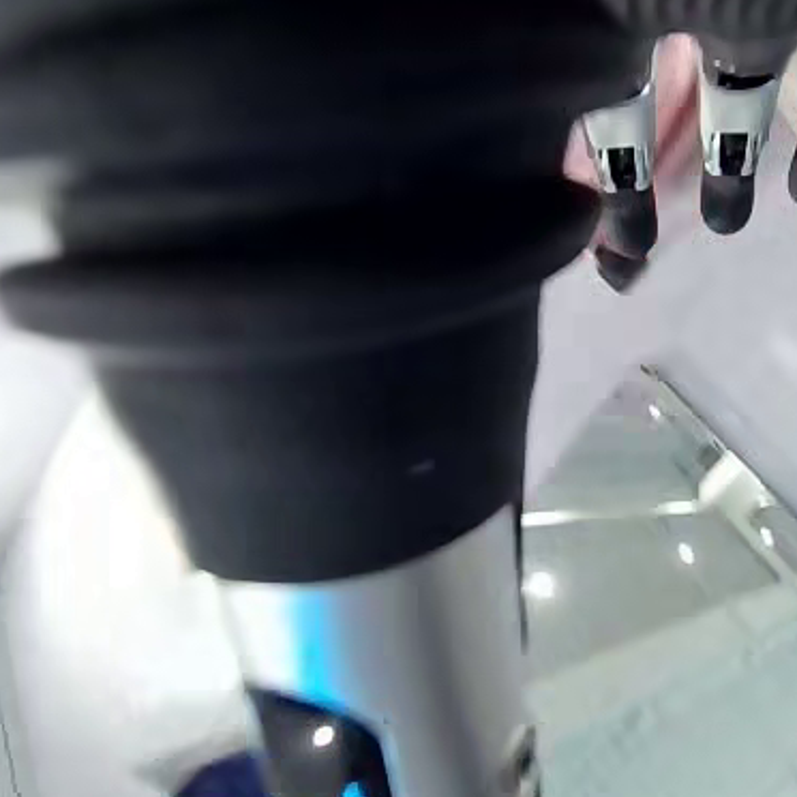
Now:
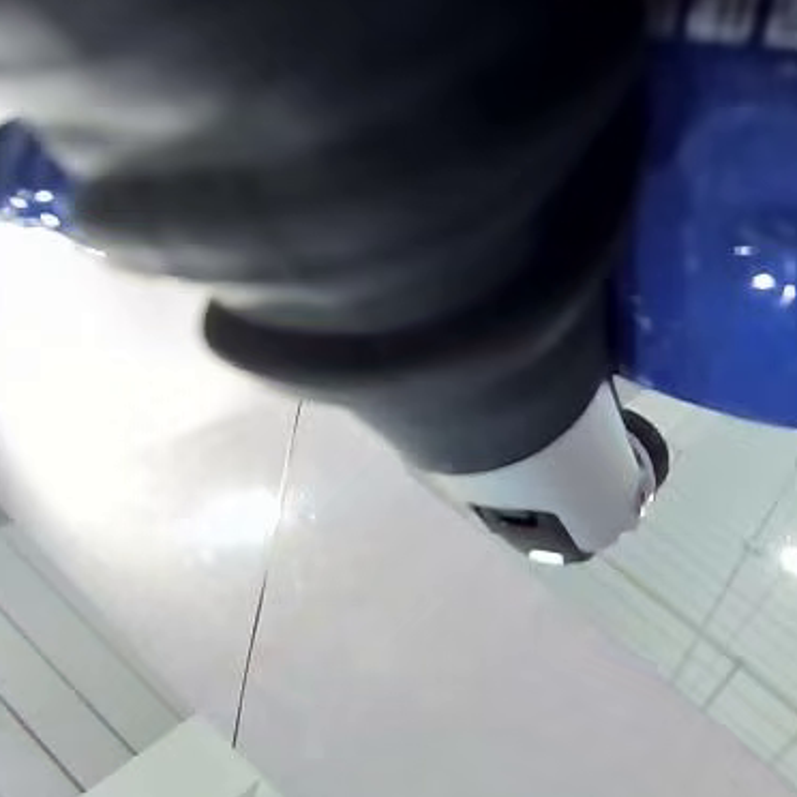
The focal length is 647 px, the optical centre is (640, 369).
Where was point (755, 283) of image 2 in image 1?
out of view
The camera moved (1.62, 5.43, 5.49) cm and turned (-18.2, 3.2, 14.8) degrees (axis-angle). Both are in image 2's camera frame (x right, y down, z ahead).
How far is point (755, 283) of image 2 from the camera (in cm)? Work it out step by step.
In image 1: out of view, so can't triangulate
Depth by eye ≈ 7.1 cm
